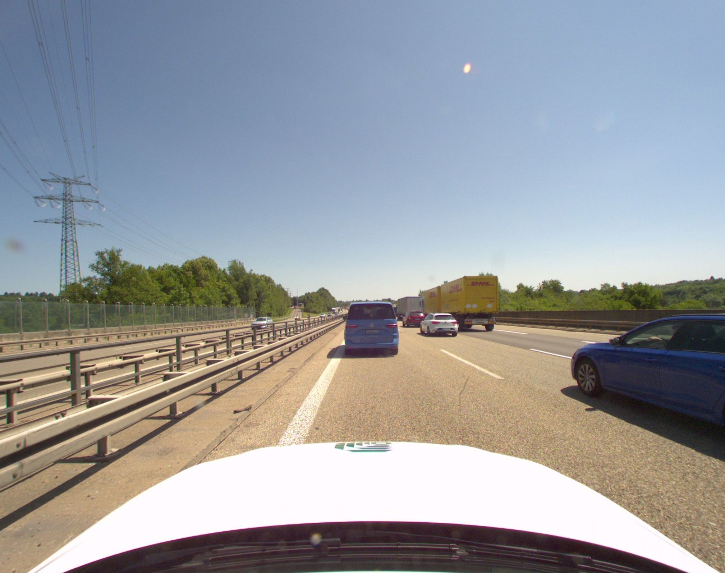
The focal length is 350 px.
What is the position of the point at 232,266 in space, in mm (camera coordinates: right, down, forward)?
(-29486, -4268, 79105)

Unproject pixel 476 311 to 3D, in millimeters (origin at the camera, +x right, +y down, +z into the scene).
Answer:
(8243, 1864, 25377)

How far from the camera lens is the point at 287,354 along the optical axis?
1175cm

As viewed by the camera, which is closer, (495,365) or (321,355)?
(495,365)

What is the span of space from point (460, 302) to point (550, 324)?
1019 cm

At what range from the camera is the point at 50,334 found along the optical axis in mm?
26371

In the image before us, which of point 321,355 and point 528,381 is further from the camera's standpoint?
point 321,355

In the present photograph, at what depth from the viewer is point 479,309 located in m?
25.4

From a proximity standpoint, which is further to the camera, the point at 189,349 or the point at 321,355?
the point at 321,355

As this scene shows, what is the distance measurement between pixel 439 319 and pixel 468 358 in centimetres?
973

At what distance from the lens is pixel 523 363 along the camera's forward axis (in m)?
9.81

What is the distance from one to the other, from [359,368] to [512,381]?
12.1 feet

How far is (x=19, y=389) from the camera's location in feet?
15.4

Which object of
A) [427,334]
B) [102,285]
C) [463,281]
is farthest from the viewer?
[102,285]

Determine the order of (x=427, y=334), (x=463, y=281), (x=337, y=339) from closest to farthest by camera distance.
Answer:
(x=337, y=339) < (x=427, y=334) < (x=463, y=281)

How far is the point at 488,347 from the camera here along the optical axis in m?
14.3

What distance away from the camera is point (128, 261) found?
66028mm

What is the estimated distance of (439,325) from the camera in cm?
2039

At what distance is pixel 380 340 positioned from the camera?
11395 millimetres

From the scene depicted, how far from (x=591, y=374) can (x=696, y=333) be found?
1.90 meters

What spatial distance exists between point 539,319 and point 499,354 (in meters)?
21.1

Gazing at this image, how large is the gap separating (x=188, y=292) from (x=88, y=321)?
45.5 meters

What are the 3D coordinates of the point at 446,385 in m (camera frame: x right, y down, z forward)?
(1.67, 1.95, 6.84)
